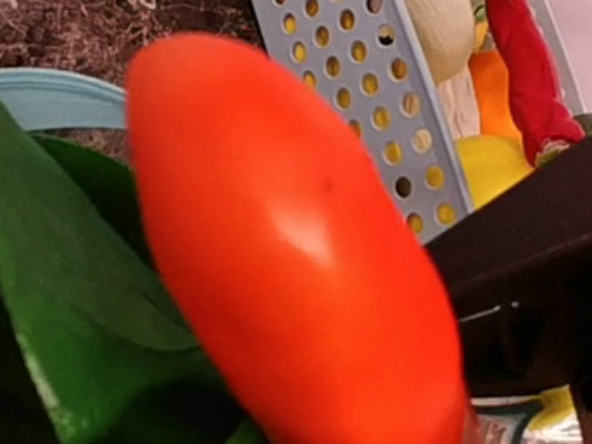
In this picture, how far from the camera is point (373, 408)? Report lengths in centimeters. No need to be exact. 6 cm.
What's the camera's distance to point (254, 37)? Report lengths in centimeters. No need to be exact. 28 cm.
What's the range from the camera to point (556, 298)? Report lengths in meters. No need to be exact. 0.08 m.
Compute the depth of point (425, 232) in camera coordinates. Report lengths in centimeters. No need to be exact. 23 cm.
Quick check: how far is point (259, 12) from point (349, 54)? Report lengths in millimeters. 62 mm.
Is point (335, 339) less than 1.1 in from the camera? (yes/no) No.
